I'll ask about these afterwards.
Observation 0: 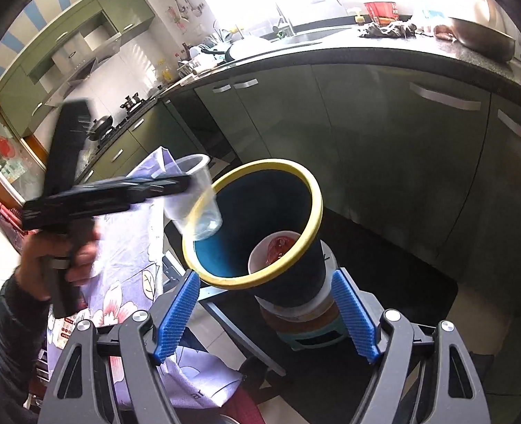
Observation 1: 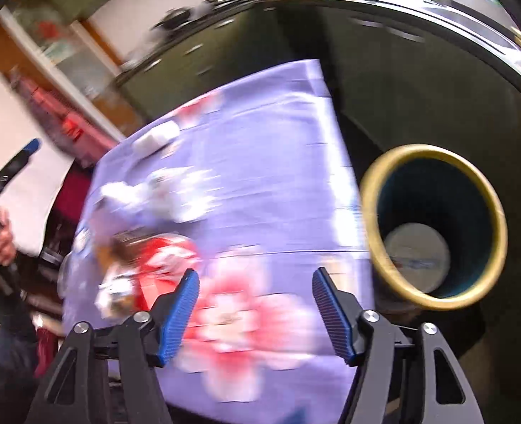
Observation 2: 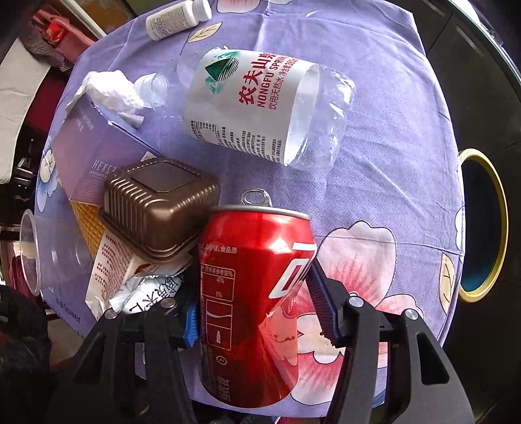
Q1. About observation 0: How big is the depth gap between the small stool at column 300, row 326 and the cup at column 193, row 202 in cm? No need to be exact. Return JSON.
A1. {"answer_cm": 28}

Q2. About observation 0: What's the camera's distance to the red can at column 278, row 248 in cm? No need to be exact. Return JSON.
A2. {"answer_cm": 43}

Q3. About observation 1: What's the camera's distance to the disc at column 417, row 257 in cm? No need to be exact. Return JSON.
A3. {"answer_cm": 31}

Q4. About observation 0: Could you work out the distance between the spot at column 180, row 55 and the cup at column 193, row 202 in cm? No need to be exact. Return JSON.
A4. {"answer_cm": 209}

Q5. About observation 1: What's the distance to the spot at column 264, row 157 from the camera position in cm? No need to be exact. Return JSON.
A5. {"answer_cm": 29}

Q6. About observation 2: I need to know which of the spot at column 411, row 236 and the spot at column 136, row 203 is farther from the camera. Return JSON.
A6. {"answer": "spot at column 411, row 236"}

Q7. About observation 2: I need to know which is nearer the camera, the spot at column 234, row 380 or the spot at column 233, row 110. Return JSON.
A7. {"answer": "spot at column 234, row 380"}

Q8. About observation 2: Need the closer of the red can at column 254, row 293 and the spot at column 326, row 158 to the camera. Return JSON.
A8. {"answer": "red can at column 254, row 293"}

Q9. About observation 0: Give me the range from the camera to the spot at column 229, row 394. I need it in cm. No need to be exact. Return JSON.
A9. {"answer_cm": 23}

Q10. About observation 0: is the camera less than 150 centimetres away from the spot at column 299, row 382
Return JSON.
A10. {"answer": true}

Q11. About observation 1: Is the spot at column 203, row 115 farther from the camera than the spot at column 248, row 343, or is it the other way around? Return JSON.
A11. {"answer": "spot at column 203, row 115"}

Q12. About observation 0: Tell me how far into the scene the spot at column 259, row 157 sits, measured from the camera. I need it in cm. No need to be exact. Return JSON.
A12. {"answer_cm": 111}

